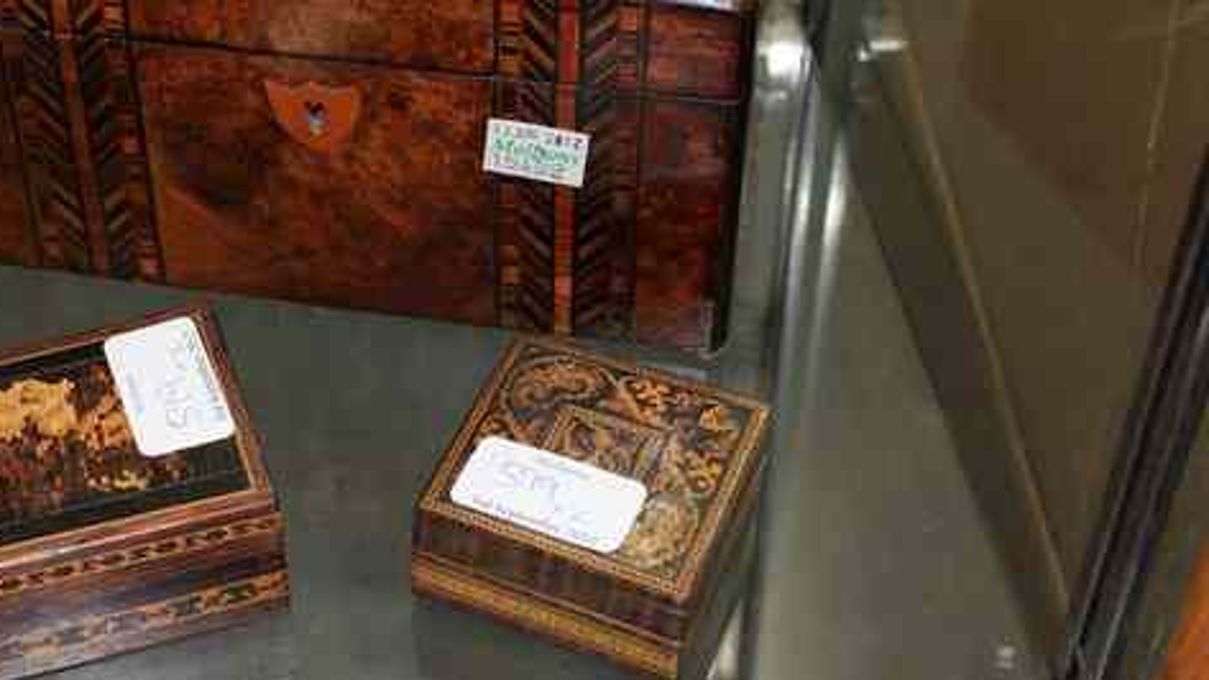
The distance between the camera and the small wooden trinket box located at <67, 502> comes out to 744 mm.
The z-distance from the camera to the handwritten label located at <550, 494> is 746 mm.
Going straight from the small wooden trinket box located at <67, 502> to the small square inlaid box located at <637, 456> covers 137 mm.
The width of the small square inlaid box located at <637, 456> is 73 mm.
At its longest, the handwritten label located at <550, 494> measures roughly 43 mm.
